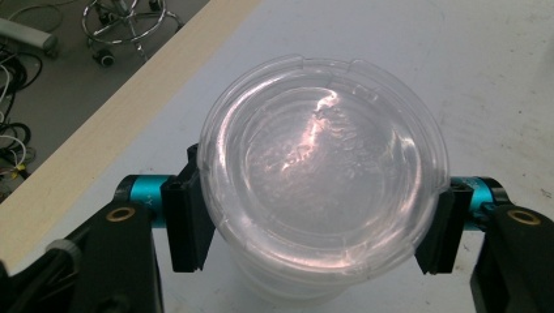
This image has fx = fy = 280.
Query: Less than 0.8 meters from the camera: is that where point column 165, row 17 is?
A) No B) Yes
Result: A) No
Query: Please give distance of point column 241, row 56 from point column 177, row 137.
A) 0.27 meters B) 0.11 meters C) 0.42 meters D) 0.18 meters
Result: B) 0.11 meters
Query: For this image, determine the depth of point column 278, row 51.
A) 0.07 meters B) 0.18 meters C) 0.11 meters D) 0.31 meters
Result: D) 0.31 meters
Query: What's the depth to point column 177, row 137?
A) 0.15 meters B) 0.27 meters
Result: B) 0.27 meters
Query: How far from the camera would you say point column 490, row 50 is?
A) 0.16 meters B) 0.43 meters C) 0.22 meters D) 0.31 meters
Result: D) 0.31 meters
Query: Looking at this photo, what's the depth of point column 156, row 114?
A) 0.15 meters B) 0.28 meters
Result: B) 0.28 meters
